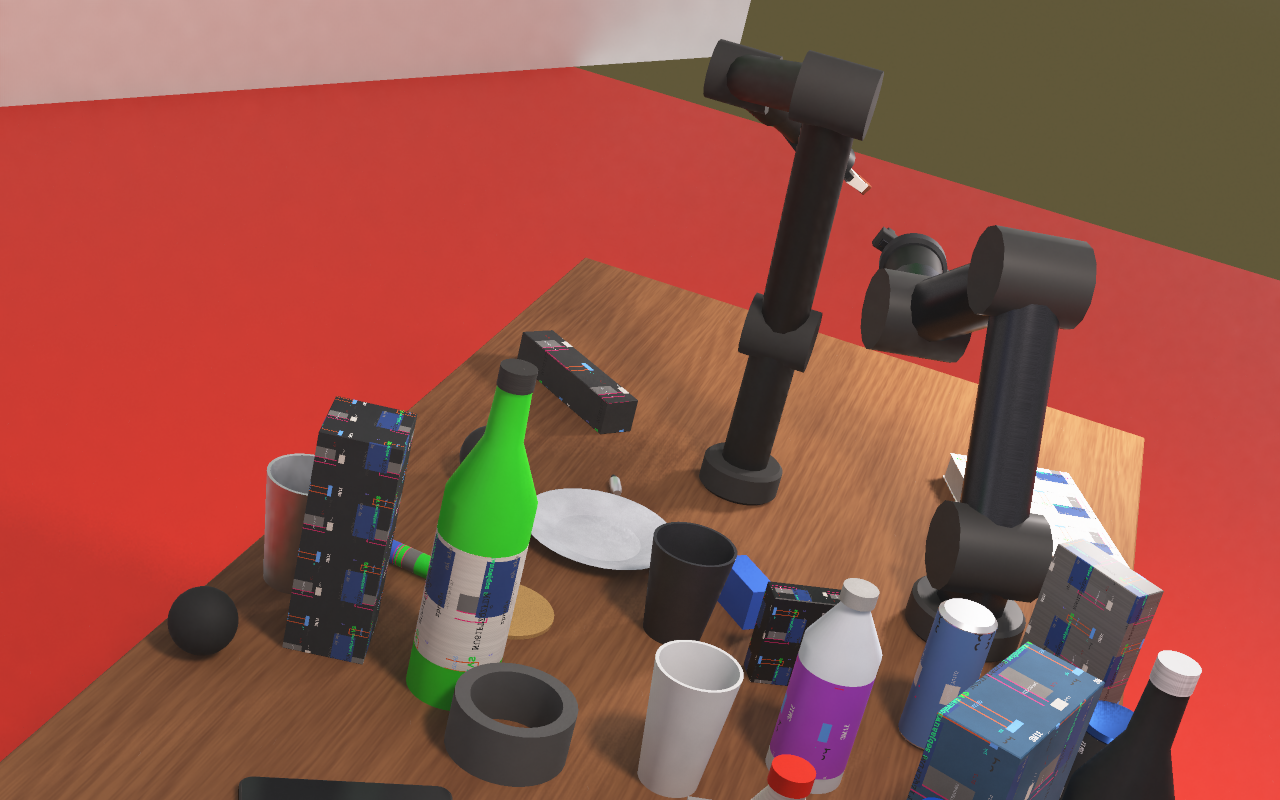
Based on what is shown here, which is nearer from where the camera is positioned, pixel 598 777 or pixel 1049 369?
pixel 598 777

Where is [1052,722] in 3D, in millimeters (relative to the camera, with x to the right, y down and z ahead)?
(301, 235, 1304)

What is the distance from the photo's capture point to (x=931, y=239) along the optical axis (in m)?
2.048

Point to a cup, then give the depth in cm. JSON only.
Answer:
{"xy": [685, 580], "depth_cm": 160.8}

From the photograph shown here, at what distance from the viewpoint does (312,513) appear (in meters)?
1.454

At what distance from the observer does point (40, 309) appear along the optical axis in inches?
142.08

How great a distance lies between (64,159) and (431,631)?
3.281 meters

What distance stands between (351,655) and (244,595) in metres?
0.127

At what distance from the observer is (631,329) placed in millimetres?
2327

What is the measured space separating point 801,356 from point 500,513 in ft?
1.831

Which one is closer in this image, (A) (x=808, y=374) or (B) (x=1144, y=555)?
(A) (x=808, y=374)

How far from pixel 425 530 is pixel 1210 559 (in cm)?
250.6

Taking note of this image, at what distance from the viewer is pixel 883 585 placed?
184.9 centimetres

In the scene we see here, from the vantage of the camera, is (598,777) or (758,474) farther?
(758,474)

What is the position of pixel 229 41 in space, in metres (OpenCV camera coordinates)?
(-1.174, -1.025, 5.108)

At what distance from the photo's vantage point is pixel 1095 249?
5.730m

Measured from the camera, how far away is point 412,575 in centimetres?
165.9

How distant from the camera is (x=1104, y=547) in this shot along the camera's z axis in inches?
77.85
